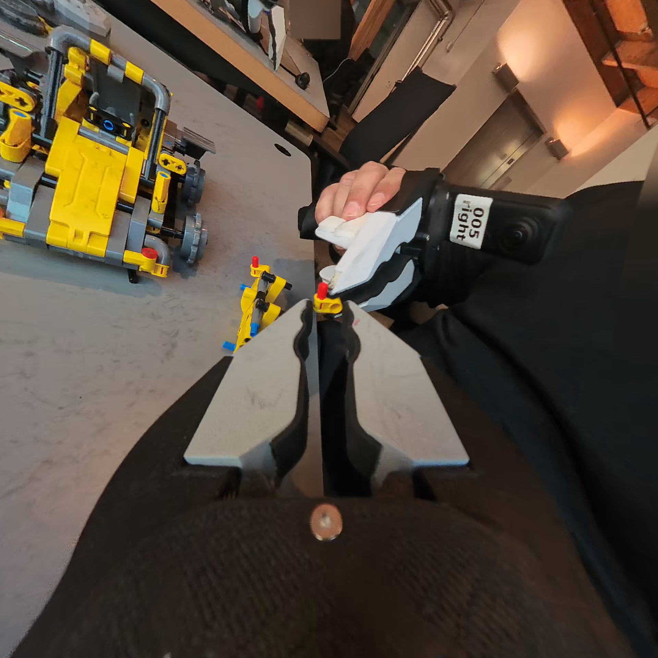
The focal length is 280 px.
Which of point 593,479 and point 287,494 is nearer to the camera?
point 287,494

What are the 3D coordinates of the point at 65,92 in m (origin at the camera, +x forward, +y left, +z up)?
(0.172, 0.164, 0.147)

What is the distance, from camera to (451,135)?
497.9 centimetres

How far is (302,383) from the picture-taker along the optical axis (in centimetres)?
8.5

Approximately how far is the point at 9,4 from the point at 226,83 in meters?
0.329

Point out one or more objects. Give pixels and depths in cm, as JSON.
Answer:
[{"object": "grey table", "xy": [107, 356], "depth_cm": 14.8}, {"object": "small yellow sub-assembly", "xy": [259, 302], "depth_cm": 18.4}, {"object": "red pin", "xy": [322, 290], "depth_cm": 14.3}]

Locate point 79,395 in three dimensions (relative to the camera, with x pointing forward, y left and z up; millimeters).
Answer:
(131, 118, -32)

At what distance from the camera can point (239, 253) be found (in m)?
0.267

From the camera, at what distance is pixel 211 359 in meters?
0.182

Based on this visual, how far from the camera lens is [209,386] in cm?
8.3

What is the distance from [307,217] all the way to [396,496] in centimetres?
23.7

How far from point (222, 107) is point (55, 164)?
1.451 ft

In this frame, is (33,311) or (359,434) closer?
(359,434)

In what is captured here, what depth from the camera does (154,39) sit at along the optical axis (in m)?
0.495

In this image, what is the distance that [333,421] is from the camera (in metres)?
0.245

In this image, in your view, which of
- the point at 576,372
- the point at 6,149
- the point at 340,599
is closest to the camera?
the point at 340,599

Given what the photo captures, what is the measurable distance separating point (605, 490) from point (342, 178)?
0.915 feet

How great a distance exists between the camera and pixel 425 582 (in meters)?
0.043
